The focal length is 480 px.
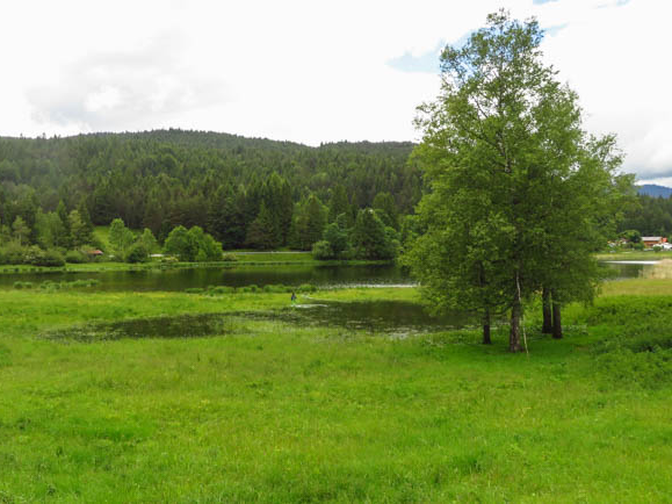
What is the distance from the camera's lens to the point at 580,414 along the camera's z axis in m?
13.5

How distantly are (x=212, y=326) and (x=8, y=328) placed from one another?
45.2 feet

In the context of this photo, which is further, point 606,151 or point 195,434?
point 606,151

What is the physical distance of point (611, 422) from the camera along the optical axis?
12.4 m

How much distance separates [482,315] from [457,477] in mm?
19155

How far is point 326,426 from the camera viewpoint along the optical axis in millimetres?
12732

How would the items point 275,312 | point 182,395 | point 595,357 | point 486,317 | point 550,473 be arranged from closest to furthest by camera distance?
point 550,473
point 182,395
point 595,357
point 486,317
point 275,312

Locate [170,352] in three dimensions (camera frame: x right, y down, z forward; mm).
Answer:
(-8802, 5324, 25383)

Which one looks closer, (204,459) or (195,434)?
(204,459)

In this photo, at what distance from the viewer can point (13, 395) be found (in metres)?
15.8

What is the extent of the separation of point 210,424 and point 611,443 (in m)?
9.84

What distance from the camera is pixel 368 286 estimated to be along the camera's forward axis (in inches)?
2731

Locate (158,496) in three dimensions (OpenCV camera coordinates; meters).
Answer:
(-3.24, 4.46, 8.73)

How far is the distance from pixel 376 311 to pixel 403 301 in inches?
311

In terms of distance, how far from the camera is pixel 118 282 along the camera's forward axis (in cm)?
7536

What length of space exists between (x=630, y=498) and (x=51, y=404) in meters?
15.3

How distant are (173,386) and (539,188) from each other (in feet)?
60.5

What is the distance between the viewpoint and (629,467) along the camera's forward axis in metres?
9.45

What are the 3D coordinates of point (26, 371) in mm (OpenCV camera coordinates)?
(-13249, 5089, 20291)

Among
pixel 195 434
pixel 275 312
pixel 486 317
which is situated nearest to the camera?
pixel 195 434

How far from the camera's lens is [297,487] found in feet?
29.4

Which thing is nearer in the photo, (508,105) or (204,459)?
(204,459)

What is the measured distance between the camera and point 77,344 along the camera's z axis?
2780 centimetres
